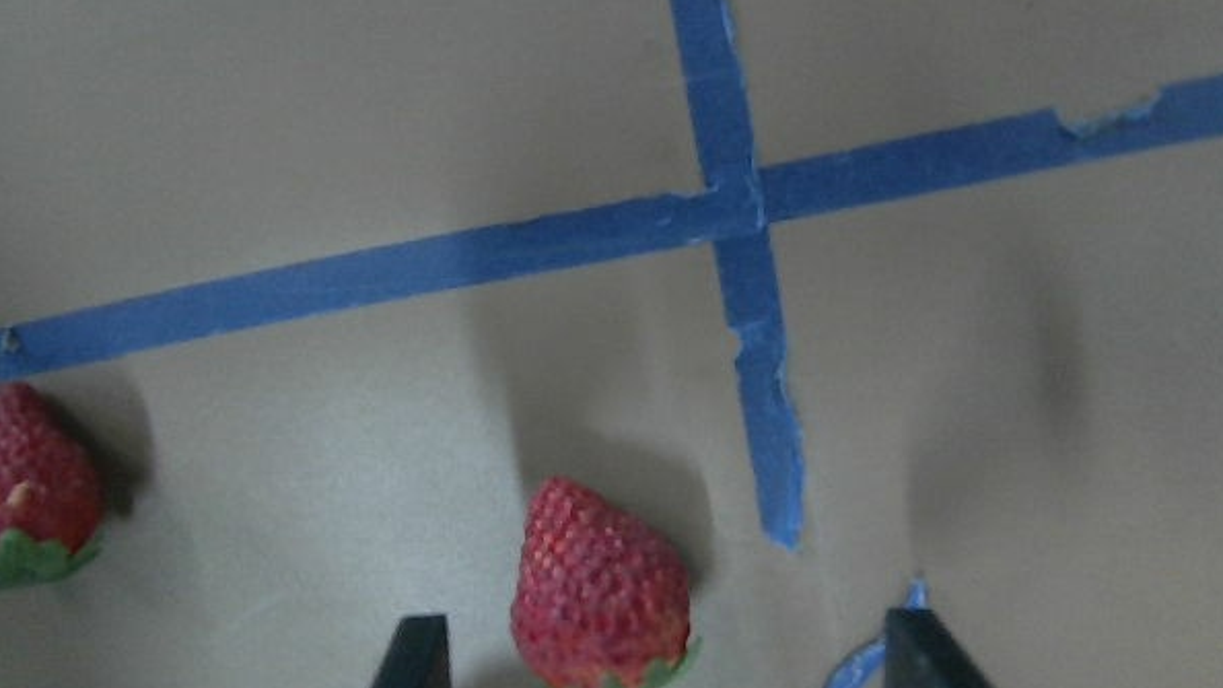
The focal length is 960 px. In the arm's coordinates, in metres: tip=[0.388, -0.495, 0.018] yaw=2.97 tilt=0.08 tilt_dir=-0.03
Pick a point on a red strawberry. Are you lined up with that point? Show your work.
Red strawberry: pixel (600, 610)
Spot straight below the gripper: (664, 654)
Error right in the picture: about -0.011 m
Error up in the picture: about 0.010 m
Picture right, in the arm's axes = (cos(yaw), sin(yaw)) = (cos(2.97), sin(2.97)) = (-0.985, 0.171)
Picture up, in the arm's axes = (-sin(yaw), cos(yaw)) = (-0.171, -0.985)
Move = error right * picture right + error up * picture up = -0.011 * (-0.985, 0.171) + 0.010 * (-0.171, -0.985) = (0.009, -0.012) m
Goal = tip + move = (0.388, -0.495) + (0.009, -0.012) = (0.397, -0.507) m
Distance to move = sqrt(0.009^2 + (-0.012)^2) = 0.015 m
Lined up (within 0.02 m)? 0.015 < 0.02, so yes
